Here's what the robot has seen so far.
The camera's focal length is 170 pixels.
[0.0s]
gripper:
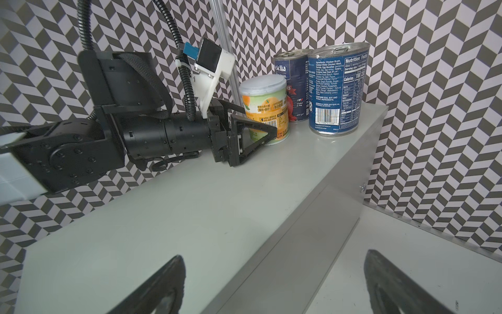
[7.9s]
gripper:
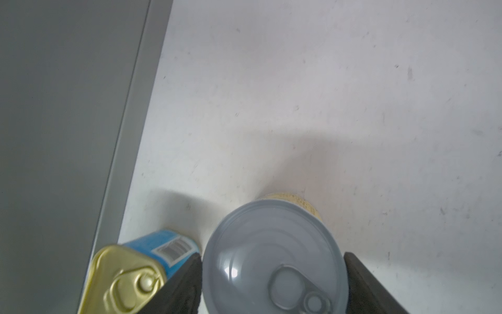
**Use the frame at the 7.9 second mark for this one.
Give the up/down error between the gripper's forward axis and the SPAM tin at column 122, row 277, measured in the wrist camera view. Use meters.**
Down: 0.022 meters

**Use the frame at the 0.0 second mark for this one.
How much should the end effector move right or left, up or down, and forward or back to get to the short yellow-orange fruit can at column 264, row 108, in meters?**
Left: 0.005 meters / up: 0.042 meters / forward: 0.213 meters

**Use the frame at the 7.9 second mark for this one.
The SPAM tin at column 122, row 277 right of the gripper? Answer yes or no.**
No

